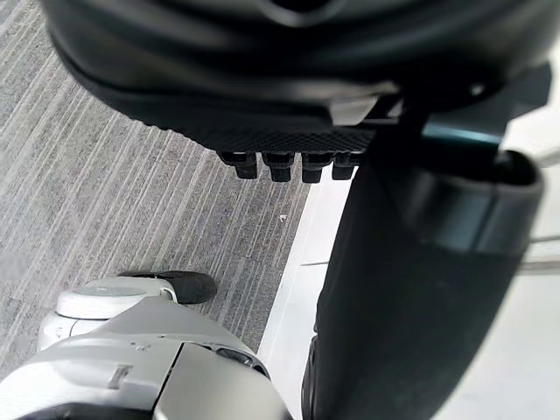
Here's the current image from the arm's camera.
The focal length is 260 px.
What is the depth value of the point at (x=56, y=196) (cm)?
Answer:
The depth is 51.3 centimetres.
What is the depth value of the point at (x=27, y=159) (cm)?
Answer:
The depth is 50.6 centimetres.
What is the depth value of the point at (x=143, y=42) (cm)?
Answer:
The depth is 4.4 centimetres.
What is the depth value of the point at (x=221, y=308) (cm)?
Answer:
The depth is 58.4 centimetres.
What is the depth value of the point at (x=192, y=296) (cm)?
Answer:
The depth is 52.7 centimetres.
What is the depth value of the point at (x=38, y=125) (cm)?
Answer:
The depth is 52.0 centimetres.
